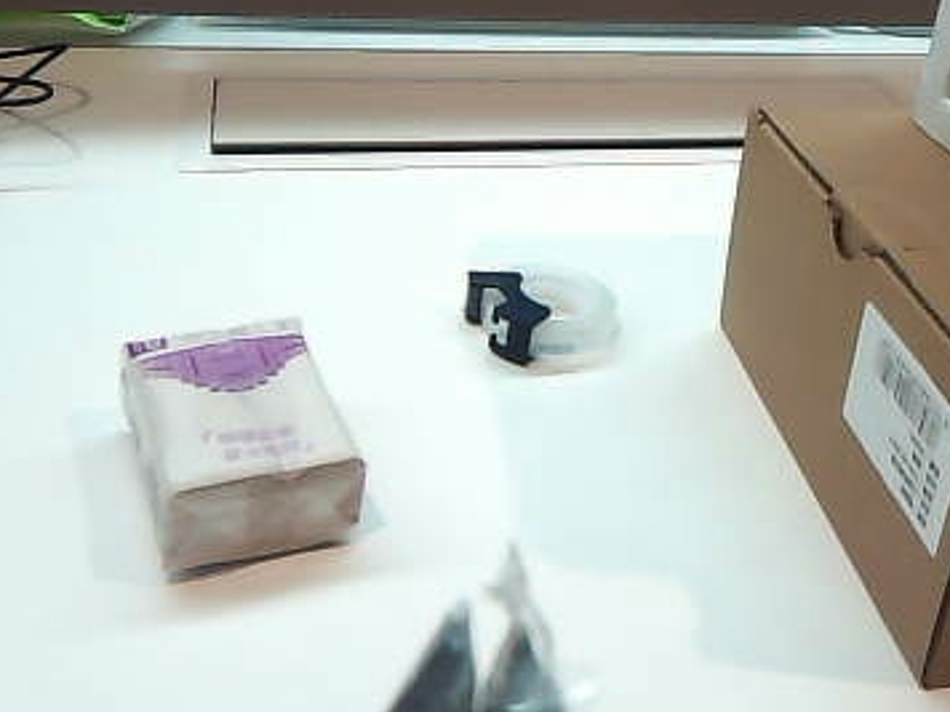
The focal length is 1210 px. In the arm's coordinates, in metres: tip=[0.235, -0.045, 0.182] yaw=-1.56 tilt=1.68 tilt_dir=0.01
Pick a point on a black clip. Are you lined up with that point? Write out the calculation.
Black clip: at (537, 313)
Where the gripper would land if lowered straight down: below the picture
Gap right in the picture ~ -0.006 m
Gap up in the picture ~ 0.306 m
Picture right, in the arm's axes = (cos(yaw), sin(yaw)) = (cos(-1.56), sin(-1.56)) = (0.011, -1.000)
Picture up, in the arm's axes = (-sin(yaw), cos(yaw)) = (1.000, 0.011)
Move = gap right * picture right + gap up * picture up = -0.006 * (0.011, -1.000) + 0.306 * (1.000, 0.011) = (0.306, 0.009) m
Goal = tip + move = (0.235, -0.045) + (0.306, 0.009) = (0.541, -0.036) m
Length of the move = sqrt(0.306**2 + 0.009**2) = 0.306 m
Lined up (within 0.02 m)? 0.306 >= 0.02, so no
